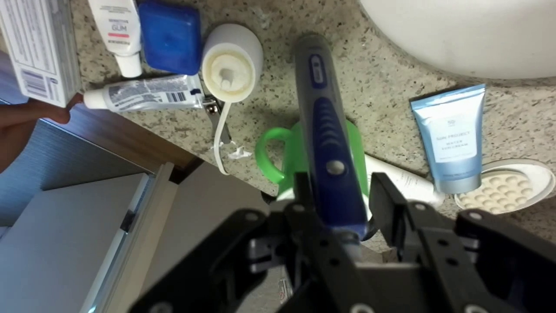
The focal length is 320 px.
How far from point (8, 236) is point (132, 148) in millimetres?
1260

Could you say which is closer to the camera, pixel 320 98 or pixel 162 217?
pixel 320 98

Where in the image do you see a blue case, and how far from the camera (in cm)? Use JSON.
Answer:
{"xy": [171, 38], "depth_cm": 22.9}

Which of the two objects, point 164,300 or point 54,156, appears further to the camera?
point 54,156

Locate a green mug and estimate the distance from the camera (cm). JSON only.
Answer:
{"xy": [295, 154], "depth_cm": 26.1}

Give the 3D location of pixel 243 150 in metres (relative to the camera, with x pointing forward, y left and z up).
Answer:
(0.342, 0.039, 0.007)

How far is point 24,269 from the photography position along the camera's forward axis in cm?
191.0

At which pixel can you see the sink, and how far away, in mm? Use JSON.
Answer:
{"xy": [473, 38], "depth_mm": 241}

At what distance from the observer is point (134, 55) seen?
244mm

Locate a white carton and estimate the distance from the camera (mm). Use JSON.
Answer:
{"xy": [38, 47], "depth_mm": 229}

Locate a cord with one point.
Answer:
[220,124]

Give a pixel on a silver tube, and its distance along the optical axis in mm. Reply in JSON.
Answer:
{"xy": [150, 94], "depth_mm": 279}

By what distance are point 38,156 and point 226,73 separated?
7.502 ft

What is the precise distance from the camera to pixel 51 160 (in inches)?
79.17

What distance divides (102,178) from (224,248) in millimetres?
2343

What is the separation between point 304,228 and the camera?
4.17 inches

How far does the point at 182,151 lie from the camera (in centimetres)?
180.7

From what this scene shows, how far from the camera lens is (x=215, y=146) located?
1.029 feet

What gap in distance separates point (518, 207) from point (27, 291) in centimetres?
230.0

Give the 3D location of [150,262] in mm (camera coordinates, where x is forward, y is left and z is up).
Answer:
(1602, 651, -529)

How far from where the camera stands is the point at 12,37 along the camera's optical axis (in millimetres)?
225

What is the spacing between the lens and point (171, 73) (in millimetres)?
274

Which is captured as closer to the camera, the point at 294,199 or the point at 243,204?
the point at 294,199
